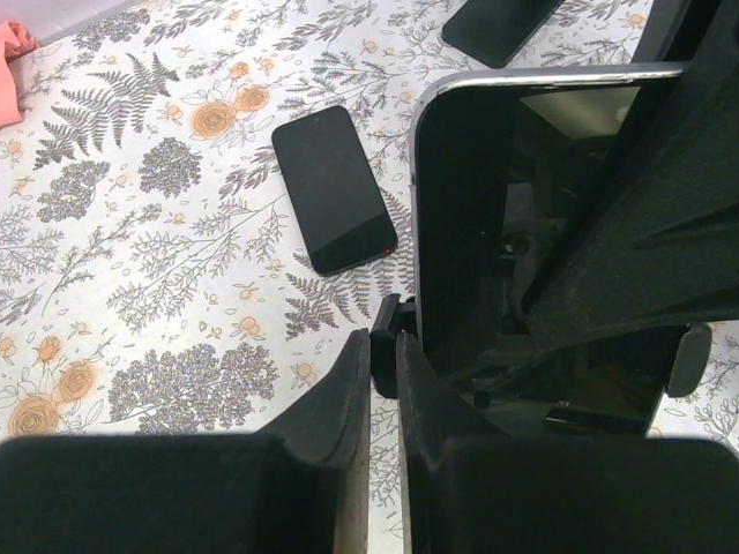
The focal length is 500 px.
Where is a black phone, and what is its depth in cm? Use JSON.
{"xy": [333, 189], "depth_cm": 41.0}
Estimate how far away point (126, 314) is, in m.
0.397
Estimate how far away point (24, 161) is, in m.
0.457
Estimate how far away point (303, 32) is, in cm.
47.8
